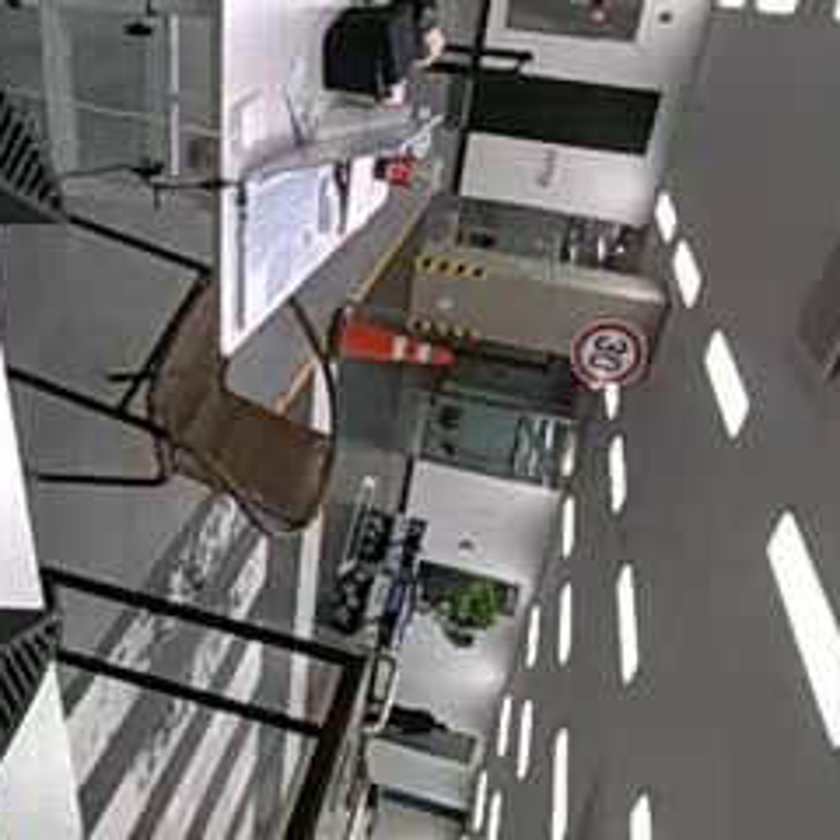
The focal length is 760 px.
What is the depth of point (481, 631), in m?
9.39
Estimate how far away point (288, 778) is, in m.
6.82
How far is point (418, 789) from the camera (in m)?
8.92
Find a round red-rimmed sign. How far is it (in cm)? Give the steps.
Position in the image: (607, 351)
Opposite edges: (572, 351), (645, 351)
Size in the image = 645 - 572 = 73 px
Real size ≈ 45.7 cm
Depth = focal length · real size / size in the image = 760 · 45.7 / 73 = 475.8 cm
